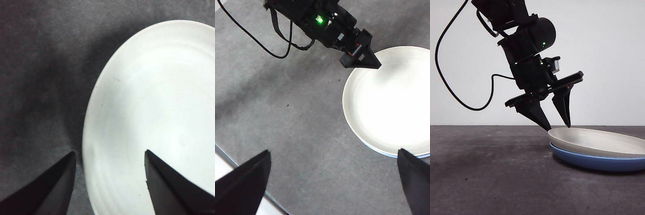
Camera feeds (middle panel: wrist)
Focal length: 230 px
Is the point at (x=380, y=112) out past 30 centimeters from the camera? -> yes
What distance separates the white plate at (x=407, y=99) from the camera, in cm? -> 40.5 centimeters
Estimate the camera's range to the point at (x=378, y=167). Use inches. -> 14.7 inches
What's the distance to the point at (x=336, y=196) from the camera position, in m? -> 0.375 meters
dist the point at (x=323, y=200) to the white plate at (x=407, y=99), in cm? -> 22.4 centimeters
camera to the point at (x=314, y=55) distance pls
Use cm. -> 53.1 centimeters
